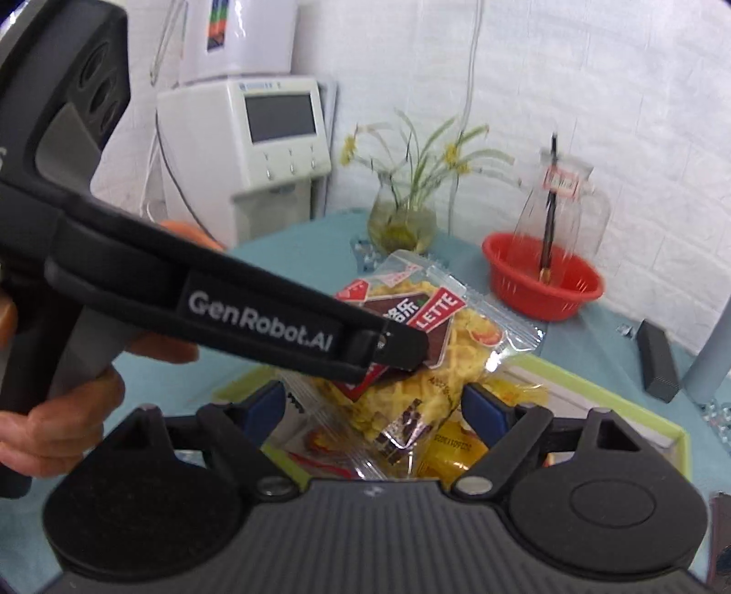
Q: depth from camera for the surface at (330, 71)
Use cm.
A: 60.8 centimetres
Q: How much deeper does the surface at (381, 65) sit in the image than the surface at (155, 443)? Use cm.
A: 47.9 centimetres
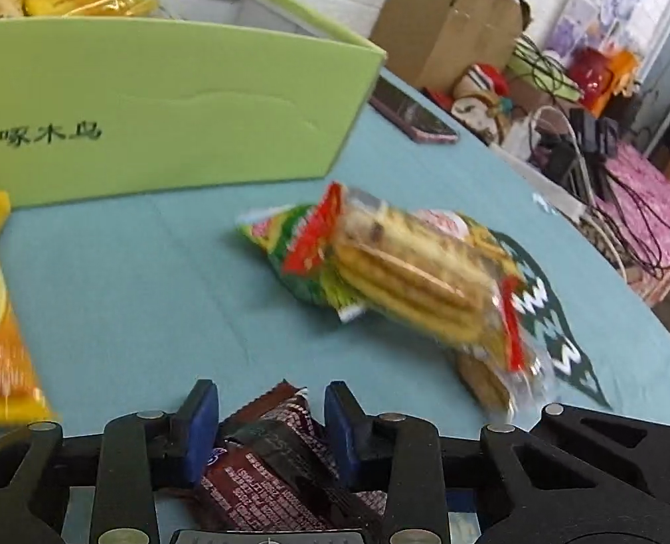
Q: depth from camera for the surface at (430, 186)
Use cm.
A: 38.0 centimetres
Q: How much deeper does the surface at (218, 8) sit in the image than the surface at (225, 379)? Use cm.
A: 16.2 centimetres
